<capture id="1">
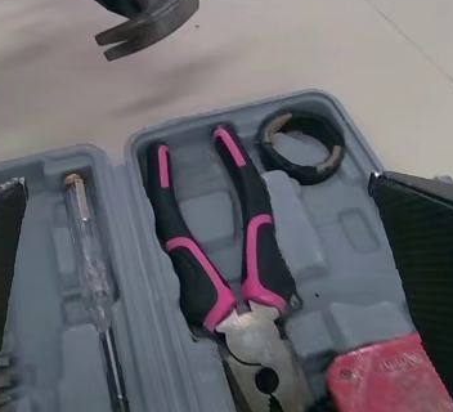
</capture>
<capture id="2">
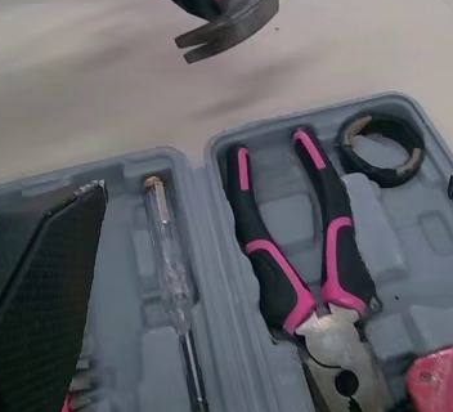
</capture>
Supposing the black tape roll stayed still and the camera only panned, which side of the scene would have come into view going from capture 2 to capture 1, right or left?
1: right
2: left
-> 1
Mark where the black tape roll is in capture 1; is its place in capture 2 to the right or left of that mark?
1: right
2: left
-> 1
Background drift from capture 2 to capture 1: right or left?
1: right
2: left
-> 2
